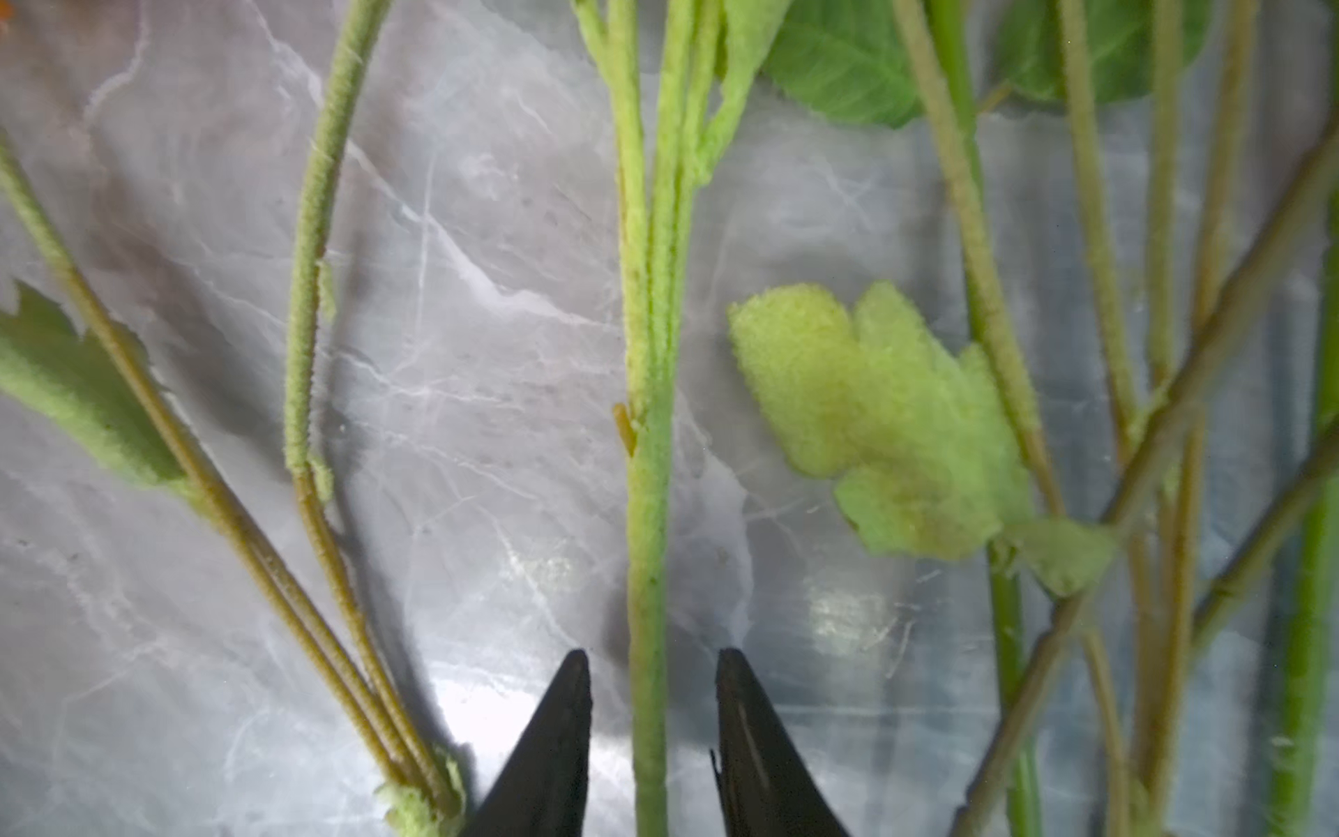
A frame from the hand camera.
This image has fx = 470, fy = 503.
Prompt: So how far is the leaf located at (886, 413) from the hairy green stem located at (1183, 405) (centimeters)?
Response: 4.0cm

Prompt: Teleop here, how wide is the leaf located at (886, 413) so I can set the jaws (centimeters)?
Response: 3.8cm

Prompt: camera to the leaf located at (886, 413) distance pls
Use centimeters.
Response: 7.7cm

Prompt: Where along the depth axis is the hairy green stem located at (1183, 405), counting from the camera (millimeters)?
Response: 68mm

